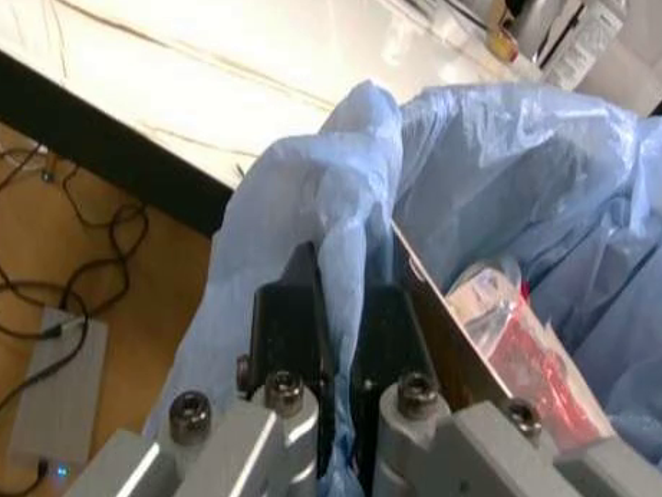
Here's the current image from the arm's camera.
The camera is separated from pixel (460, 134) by 7.2 in.
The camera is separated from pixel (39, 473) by 31.4 in.
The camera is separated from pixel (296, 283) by 4.3 in.
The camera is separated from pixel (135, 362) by 40.4 in.
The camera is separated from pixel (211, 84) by 12.3 in.
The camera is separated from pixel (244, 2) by 16.1 in.
